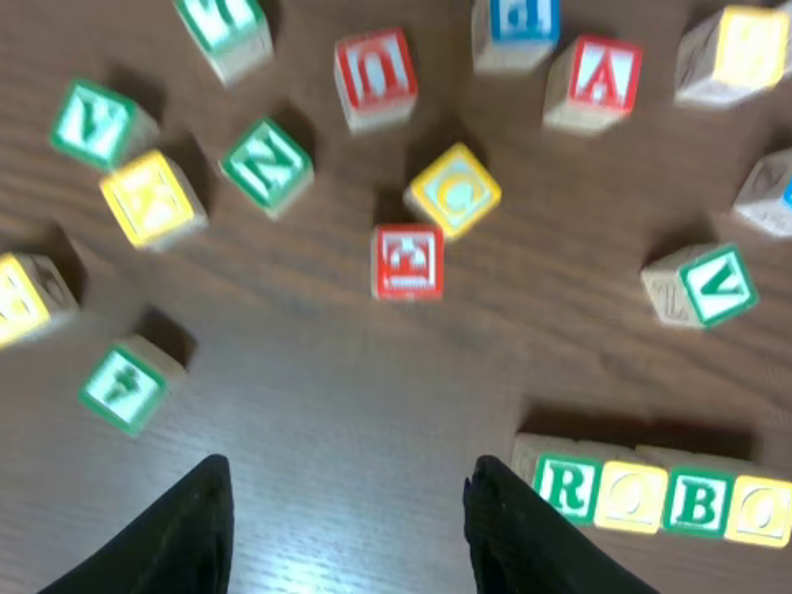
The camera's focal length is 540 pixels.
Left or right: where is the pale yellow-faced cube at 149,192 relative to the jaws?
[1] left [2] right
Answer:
1
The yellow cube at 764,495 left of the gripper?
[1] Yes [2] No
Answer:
2
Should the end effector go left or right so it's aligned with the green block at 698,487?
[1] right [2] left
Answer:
1
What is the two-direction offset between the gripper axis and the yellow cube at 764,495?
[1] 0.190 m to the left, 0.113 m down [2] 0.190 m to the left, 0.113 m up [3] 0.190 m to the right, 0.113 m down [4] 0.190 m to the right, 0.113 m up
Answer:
3
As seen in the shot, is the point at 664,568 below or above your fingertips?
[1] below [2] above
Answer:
1
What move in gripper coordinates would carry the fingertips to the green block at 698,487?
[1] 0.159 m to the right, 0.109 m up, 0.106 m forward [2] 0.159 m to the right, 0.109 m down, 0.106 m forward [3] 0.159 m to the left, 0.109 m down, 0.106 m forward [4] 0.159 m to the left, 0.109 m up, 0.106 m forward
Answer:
2
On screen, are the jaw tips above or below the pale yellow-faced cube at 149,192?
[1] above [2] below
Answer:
2
